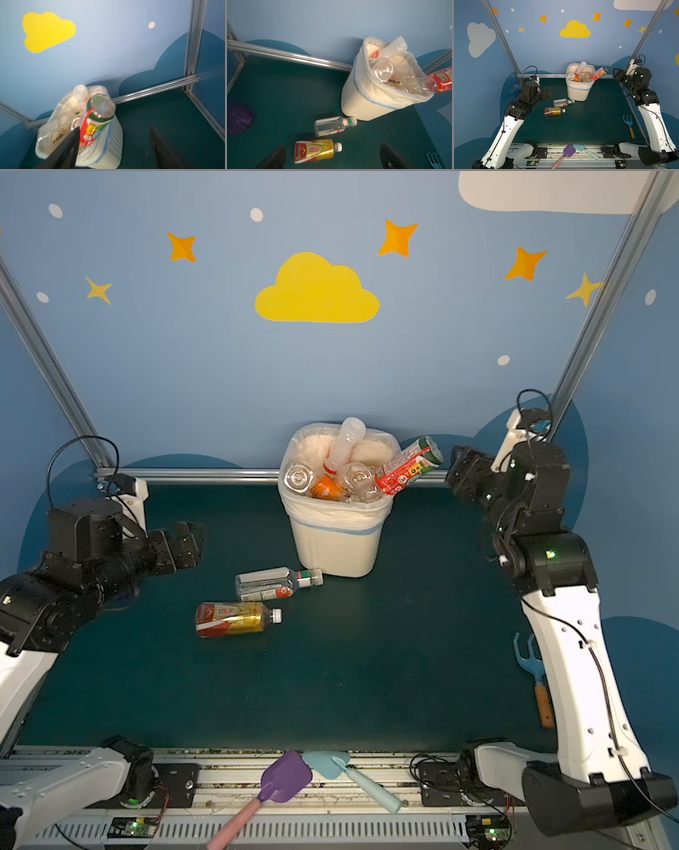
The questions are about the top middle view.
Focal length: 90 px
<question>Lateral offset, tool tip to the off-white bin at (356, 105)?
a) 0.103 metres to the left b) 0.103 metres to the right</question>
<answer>b) 0.103 metres to the right</answer>
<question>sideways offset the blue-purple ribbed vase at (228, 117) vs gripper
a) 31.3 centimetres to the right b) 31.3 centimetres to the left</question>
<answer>b) 31.3 centimetres to the left</answer>
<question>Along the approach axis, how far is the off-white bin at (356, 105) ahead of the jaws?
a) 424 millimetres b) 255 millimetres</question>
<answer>b) 255 millimetres</answer>
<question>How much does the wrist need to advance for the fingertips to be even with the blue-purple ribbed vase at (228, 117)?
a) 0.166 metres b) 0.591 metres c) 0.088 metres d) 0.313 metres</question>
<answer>a) 0.166 metres</answer>
